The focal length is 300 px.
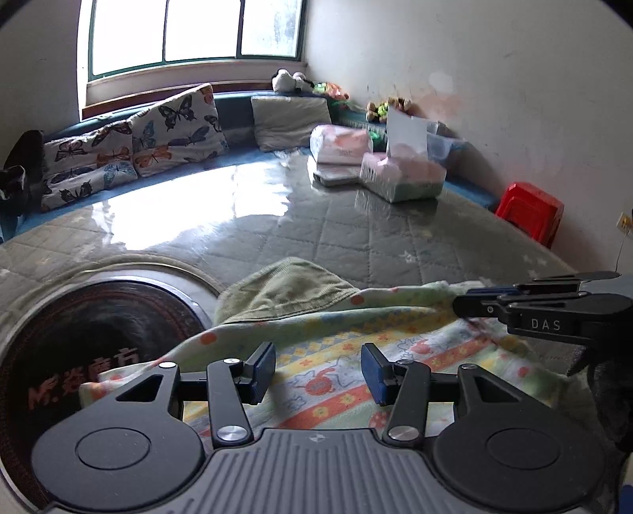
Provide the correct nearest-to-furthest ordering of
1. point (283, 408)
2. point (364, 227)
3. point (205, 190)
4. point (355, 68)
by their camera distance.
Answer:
1. point (283, 408)
2. point (364, 227)
3. point (205, 190)
4. point (355, 68)

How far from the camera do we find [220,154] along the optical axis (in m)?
1.630

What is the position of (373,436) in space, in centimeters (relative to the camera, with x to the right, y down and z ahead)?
(1.3, 3.6, 6.0)

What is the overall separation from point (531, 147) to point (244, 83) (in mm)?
2086

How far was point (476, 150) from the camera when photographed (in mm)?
1507

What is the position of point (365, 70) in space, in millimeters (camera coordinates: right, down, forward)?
(380, -1677, 1922)

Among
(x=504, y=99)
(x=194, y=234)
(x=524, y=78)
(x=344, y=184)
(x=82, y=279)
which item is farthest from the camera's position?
(x=504, y=99)

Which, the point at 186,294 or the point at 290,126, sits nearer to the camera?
the point at 186,294

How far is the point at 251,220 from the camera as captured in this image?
346 mm

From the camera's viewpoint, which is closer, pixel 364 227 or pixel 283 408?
pixel 283 408

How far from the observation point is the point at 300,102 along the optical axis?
5.945 ft

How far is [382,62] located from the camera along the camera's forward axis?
1.766m

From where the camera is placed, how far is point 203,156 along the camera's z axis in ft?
5.096

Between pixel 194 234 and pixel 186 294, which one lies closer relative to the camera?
pixel 186 294

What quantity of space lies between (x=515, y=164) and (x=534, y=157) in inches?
5.33

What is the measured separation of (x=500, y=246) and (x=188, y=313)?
400 millimetres

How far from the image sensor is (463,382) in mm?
83

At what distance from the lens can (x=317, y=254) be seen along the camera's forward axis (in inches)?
11.89

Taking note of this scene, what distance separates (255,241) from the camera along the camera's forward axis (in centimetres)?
31.2

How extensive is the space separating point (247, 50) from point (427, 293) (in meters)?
2.986

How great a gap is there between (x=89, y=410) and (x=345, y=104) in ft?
8.144

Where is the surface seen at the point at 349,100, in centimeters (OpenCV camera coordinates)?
(26.3, -151.3, 217.2)

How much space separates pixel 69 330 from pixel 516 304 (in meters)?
0.349
